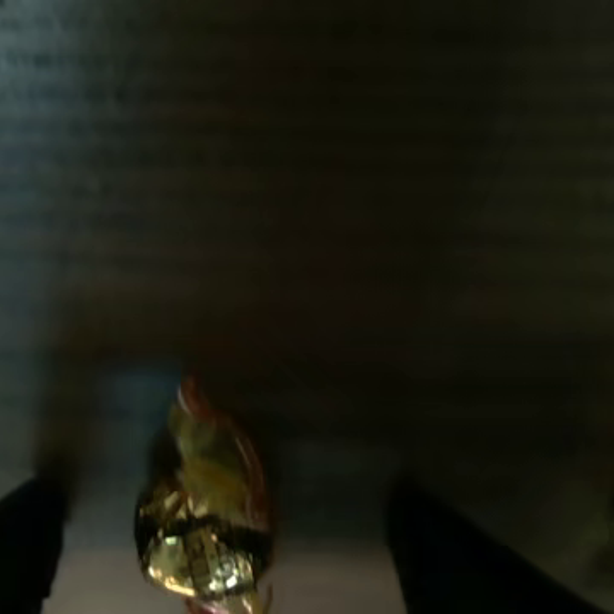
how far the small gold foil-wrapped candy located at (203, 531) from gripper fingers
Around 2.0 centimeters to the small gold foil-wrapped candy located at (203, 531).

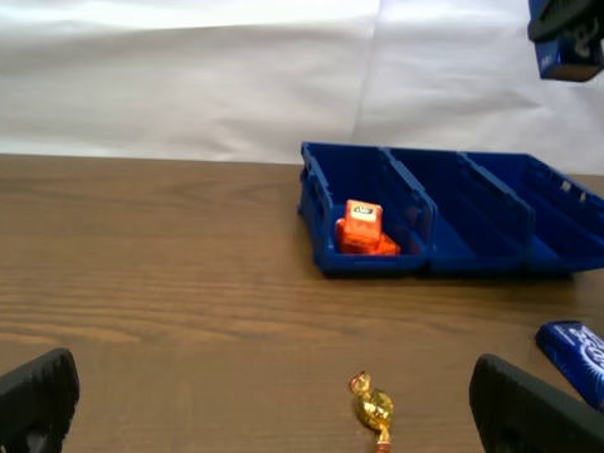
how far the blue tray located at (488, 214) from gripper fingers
Around 41.6 centimeters to the blue tray located at (488, 214).

